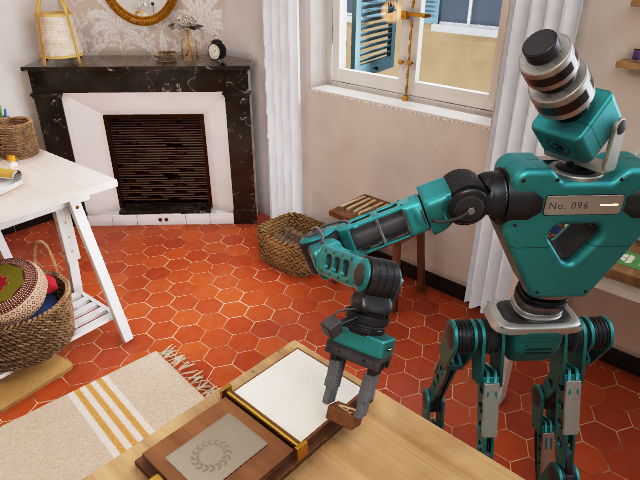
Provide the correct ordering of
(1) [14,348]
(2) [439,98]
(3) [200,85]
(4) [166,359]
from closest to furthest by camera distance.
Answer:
(1) [14,348] → (4) [166,359] → (2) [439,98] → (3) [200,85]

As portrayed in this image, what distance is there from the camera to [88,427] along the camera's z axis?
2.09 meters

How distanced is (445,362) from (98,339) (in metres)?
1.82

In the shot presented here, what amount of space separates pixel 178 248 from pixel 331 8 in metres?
1.65

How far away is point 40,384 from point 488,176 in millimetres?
2058

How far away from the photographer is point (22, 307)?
6.839ft

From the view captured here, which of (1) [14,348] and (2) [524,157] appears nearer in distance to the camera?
(2) [524,157]

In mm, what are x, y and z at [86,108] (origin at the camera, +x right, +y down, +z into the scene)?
(-1414, -796, 3298)

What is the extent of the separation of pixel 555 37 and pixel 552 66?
0.04 metres

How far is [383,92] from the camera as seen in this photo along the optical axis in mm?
2911

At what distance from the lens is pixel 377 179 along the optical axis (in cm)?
298.0

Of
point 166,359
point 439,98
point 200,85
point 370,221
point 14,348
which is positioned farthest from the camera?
point 200,85

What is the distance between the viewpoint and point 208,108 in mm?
3339

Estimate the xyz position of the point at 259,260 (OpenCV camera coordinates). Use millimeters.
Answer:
(-358, 121, 3223)

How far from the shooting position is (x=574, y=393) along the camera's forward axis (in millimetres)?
1322

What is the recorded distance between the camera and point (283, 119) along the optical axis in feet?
10.49

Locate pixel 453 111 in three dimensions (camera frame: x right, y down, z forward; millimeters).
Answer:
(648, -624, 2644)

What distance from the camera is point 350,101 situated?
9.576 feet

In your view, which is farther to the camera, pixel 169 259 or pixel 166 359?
pixel 169 259

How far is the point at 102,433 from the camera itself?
2065mm

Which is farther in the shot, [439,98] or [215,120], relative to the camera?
[215,120]

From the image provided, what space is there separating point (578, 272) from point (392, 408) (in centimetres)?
49.5

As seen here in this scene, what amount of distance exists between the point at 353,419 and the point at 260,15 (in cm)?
281.3
